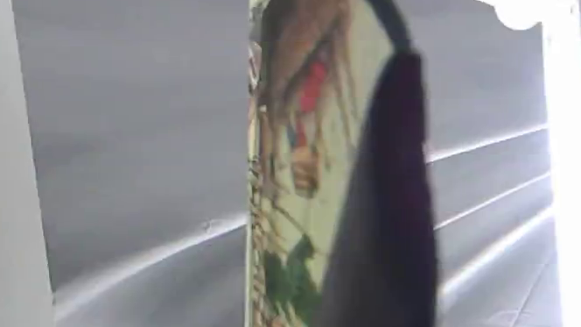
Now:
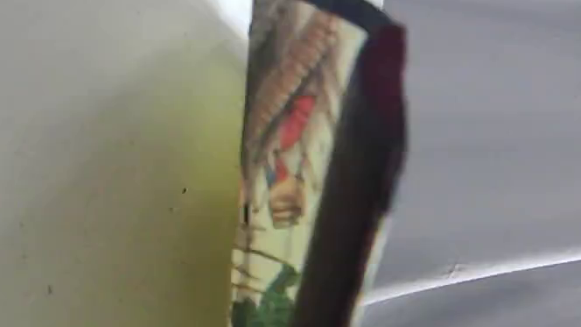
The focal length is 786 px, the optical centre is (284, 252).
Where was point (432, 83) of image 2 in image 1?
[159, 57]
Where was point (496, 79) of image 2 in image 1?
[214, 48]
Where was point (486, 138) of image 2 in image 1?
[216, 102]
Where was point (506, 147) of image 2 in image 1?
[234, 108]
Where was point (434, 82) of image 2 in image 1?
[161, 56]
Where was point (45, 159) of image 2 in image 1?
out of view
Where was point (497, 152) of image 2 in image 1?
[228, 114]
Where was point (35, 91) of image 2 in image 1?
out of view
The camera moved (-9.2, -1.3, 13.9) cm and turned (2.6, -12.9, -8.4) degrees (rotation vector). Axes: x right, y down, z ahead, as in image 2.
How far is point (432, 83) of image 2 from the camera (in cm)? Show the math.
Same point in image 1: (159, 57)
Lens distortion: small
Without the rotation = (159, 57) rotated by (-2.6, 12.9, 8.4) degrees = (364, 93)
Disparity in x = 364 - 432 = -68 px
Pixels from centre = 364 - 284 = 80 px
Depth = (focal length * move right - pixels from centre * move ahead) / disparity = (786 * (-9.2) - 80 * 13.9) / (-68) = (-7231.2 - 1112) / (-68) = -8343.2 / (-68) = 122.7 cm
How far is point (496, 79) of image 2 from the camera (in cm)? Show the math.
Same point in image 1: (214, 48)
Lens distortion: small
Without the rotation = (214, 48) rotated by (-2.6, 12.9, 8.4) degrees = (419, 89)
Disparity in x = 419 - 496 = -77 px
Pixels from centre = 419 - 284 = 135 px
Depth = (focal length * move right - pixels from centre * move ahead) / disparity = (786 * (-9.2) - 135 * 13.9) / (-77) = (-7231.2 - 1876.5) / (-77) = -9107.7 / (-77) = 118.3 cm
